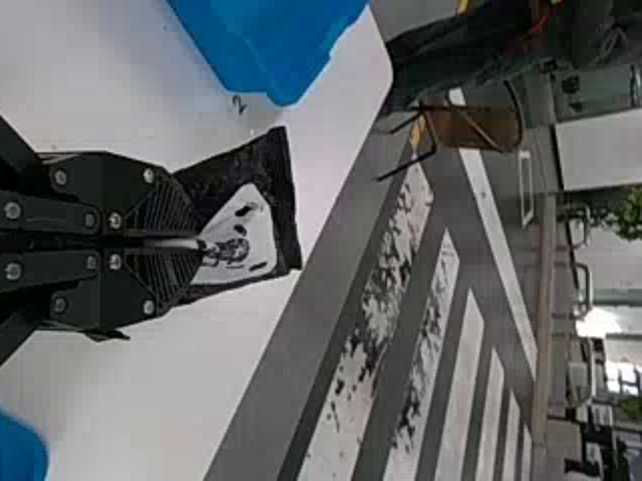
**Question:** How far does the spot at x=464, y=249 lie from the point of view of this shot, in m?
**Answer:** It's roughly 3.67 m from the lens.

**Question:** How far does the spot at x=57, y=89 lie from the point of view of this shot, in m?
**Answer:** It's roughly 0.31 m from the lens.

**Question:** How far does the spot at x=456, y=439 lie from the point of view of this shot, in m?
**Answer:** It's roughly 3.19 m from the lens.

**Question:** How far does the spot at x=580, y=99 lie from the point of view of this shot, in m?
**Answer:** It's roughly 9.14 m from the lens.

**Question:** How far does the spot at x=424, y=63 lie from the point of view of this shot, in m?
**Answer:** It's roughly 1.43 m from the lens.

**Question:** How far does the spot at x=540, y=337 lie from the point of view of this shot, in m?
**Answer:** It's roughly 6.48 m from the lens.

